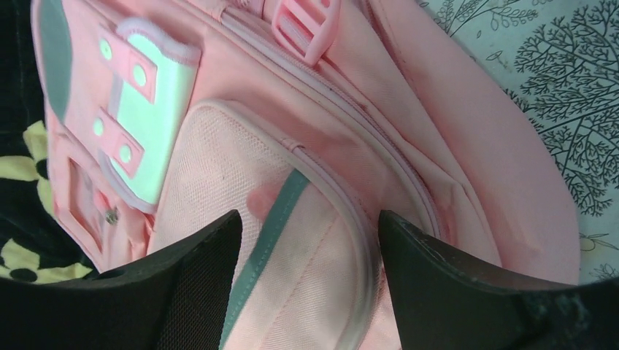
Need depth of pixel (369, 209) from the camera.
[A] 1.4 inches
[B] 2.9 inches
[C] 5.7 inches
C

Need depth of pixel (419, 287) from the camera.
[A] 14.4 inches
[B] 3.7 inches
[C] 1.9 inches
[D] 7.3 inches
B

Need depth of pixel (323, 224) from the camera.
[A] 10.0 inches
[B] 5.5 inches
B

